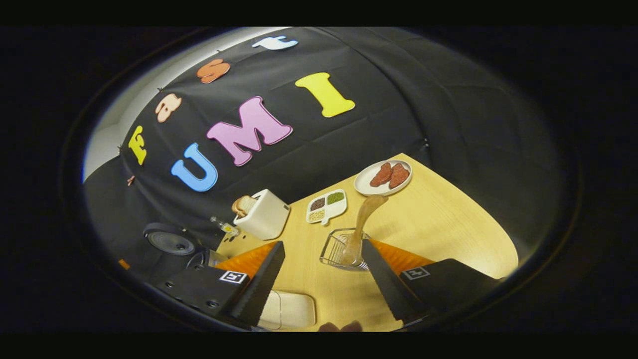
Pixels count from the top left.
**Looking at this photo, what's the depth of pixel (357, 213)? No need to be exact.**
The depth is 42 centimetres.

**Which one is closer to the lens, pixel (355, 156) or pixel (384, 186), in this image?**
The nearer one is pixel (384, 186).

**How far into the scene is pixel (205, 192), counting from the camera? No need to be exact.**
Maybe 74 centimetres.

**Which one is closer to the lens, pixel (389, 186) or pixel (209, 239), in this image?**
Pixel (389, 186), I think.

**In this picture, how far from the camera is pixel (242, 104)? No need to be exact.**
49 centimetres from the camera.

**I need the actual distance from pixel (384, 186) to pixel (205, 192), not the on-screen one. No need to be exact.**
About 96 centimetres, straight-line.

